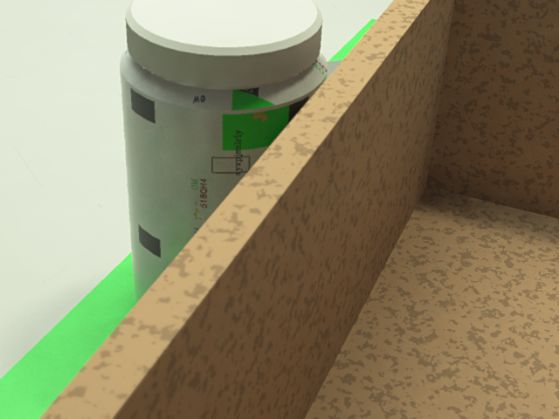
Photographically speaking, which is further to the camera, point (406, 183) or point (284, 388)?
point (406, 183)

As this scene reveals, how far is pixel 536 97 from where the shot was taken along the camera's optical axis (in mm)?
421

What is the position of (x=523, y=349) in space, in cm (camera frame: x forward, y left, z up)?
(37.0, -9.7, -5.6)

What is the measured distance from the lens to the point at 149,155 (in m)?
0.32

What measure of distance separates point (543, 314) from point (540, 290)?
0.02 meters

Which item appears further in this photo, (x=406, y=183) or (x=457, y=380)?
(x=406, y=183)

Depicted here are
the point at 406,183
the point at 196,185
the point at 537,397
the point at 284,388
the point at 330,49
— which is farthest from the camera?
the point at 330,49

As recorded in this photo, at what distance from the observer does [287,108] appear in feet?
1.02

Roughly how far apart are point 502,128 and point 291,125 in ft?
0.62

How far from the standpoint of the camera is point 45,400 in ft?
1.12

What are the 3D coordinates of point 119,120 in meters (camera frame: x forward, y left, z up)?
(0.522, 0.090, 0.050)

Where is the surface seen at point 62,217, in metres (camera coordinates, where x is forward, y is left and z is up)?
(0.442, 0.103, -0.004)

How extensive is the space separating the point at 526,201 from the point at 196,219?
193 mm

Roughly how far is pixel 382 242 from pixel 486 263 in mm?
56

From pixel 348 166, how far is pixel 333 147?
0.085 ft

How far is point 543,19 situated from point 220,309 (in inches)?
9.68

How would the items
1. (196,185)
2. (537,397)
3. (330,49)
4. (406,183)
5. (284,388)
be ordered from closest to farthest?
(284,388) < (196,185) < (537,397) < (406,183) < (330,49)

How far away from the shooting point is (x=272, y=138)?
12.31 inches

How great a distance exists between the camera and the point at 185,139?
31.0 cm

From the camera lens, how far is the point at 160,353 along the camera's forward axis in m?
0.19

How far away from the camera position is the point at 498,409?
0.34 meters

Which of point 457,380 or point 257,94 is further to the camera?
point 457,380

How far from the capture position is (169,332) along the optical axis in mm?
198
